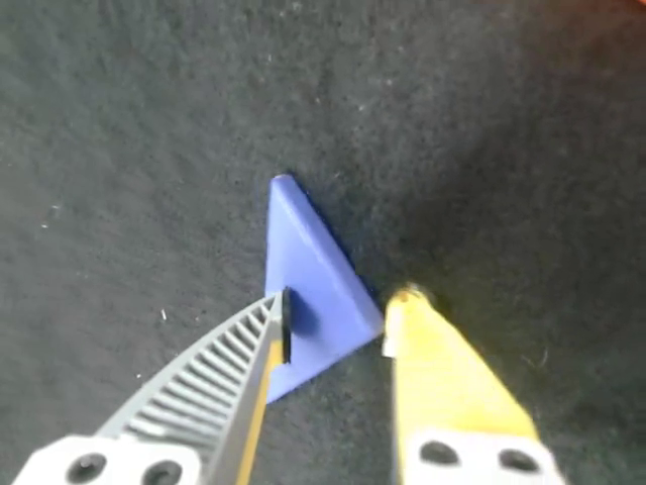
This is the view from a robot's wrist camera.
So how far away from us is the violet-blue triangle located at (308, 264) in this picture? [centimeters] 11.5 centimeters.
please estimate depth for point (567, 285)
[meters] 0.108 meters.
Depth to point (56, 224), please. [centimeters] 14.2 centimeters.
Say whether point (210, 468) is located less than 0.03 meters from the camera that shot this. No.
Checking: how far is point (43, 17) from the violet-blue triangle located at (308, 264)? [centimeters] 10.0 centimeters.
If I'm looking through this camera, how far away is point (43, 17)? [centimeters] 12.7 centimeters.
